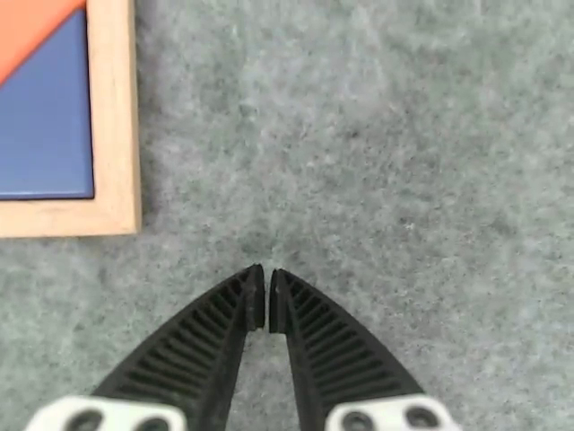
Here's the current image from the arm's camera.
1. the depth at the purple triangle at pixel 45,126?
11.0 cm
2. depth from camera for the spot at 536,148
14.0 cm
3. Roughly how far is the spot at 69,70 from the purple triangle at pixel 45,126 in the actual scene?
1.6 cm
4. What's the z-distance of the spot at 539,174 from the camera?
14.1 cm
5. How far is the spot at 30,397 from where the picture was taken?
12.0 cm
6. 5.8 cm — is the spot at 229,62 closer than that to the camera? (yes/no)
No
